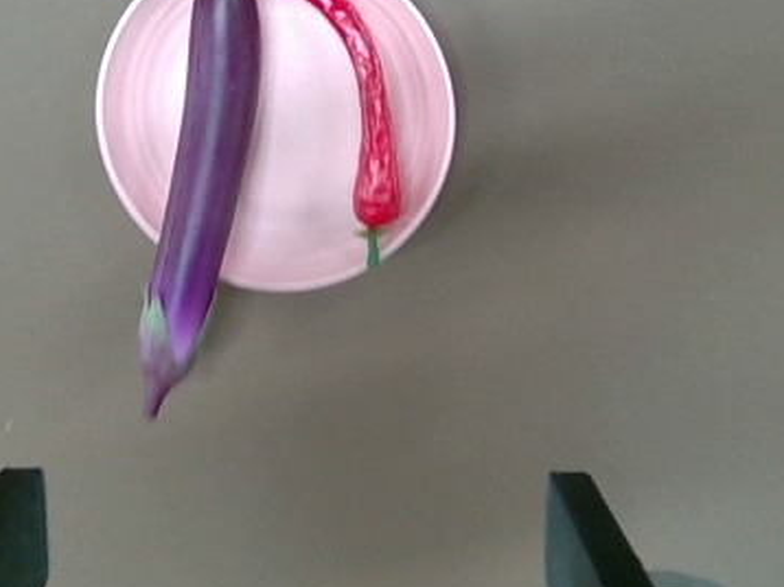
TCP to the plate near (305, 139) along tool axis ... 328 mm
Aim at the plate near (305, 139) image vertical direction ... up
